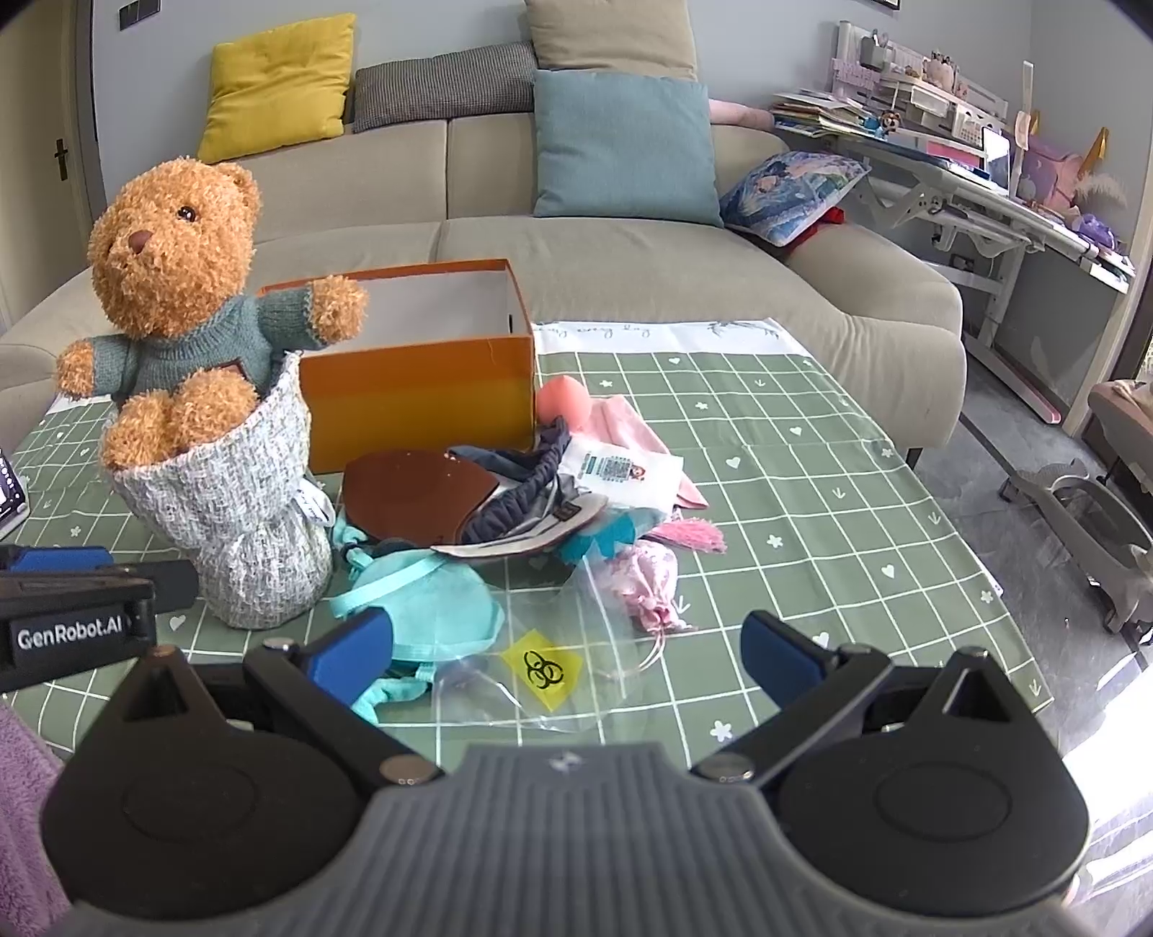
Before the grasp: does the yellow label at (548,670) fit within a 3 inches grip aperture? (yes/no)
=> Yes.
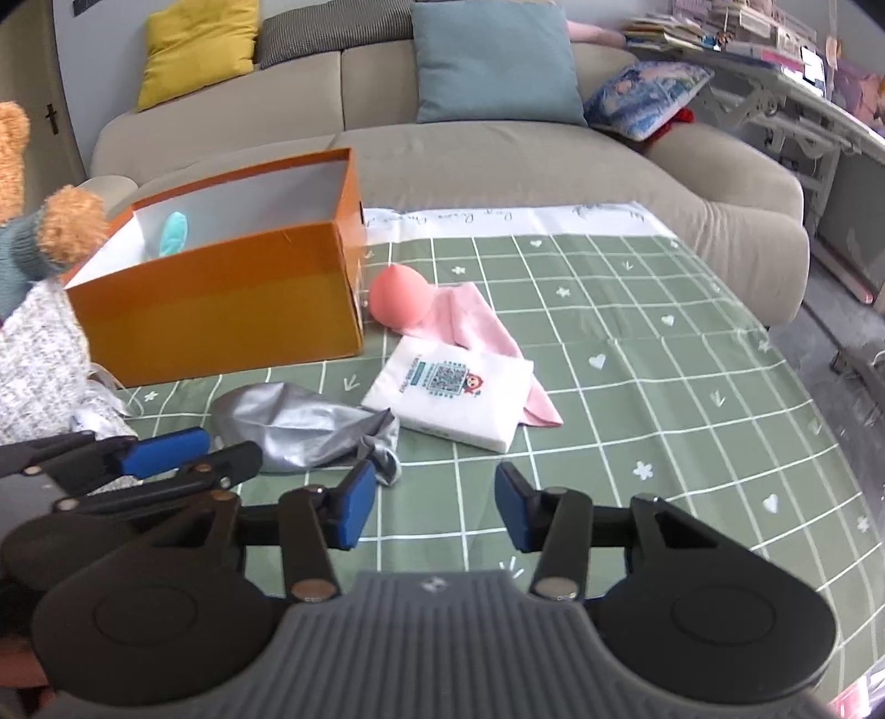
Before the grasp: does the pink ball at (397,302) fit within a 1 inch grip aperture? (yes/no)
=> No.
